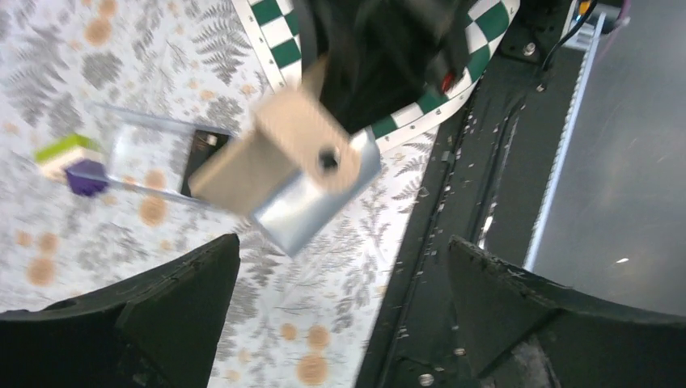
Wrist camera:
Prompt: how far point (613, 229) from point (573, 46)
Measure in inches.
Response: 9.5 in

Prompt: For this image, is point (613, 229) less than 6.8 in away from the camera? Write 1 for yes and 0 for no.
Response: 0

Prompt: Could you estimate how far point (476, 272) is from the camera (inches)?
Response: 4.4 in

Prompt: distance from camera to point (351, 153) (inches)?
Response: 5.1 in

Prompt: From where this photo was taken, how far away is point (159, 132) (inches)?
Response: 19.3 in

